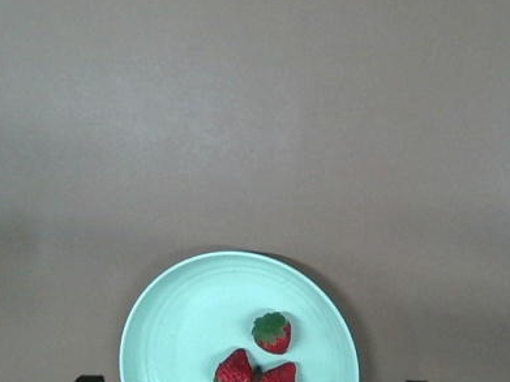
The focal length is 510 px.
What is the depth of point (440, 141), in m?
0.39
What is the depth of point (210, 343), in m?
0.43
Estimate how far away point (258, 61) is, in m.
0.41
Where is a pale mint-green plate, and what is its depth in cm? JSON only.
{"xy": [195, 316], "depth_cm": 43.1}
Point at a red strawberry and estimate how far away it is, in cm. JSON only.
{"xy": [273, 329], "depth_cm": 40.0}
